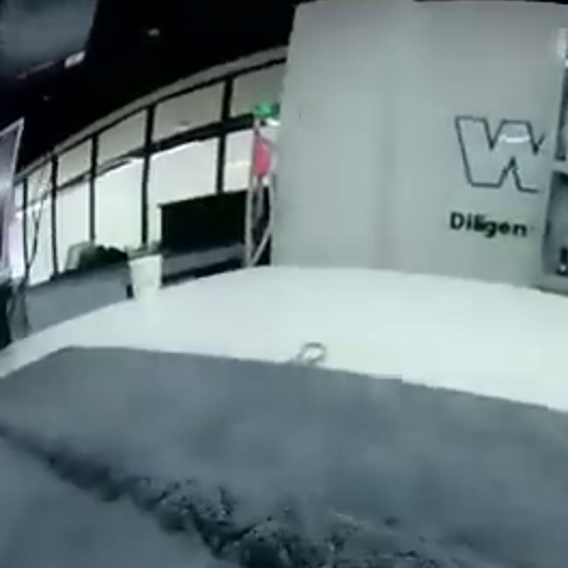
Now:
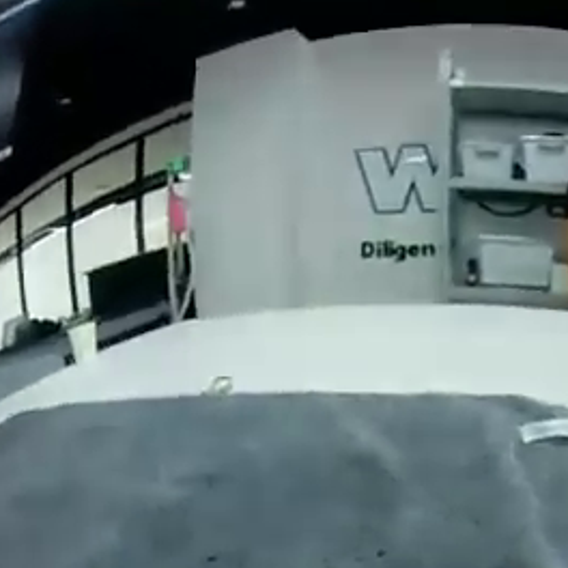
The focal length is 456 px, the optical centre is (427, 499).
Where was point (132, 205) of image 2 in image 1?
[215, 144]
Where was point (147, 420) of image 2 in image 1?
[217, 385]
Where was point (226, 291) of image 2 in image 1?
[306, 243]
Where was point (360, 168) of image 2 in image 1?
[458, 137]
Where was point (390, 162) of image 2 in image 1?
[490, 135]
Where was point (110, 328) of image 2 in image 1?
[178, 263]
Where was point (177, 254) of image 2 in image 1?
[257, 198]
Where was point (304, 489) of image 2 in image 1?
[461, 551]
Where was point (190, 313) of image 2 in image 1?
[264, 259]
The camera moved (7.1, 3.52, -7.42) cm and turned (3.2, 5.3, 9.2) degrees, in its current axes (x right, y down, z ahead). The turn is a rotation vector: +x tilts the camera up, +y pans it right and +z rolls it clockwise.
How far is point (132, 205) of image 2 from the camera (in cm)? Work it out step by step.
Same point in image 1: (215, 144)
Lens distortion: too large to triangulate
Estimated depth ≈ 276.2 cm
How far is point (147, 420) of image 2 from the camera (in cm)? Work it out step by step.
Same point in image 1: (217, 385)
Lens distortion: too large to triangulate
Estimated depth ≈ 36.9 cm
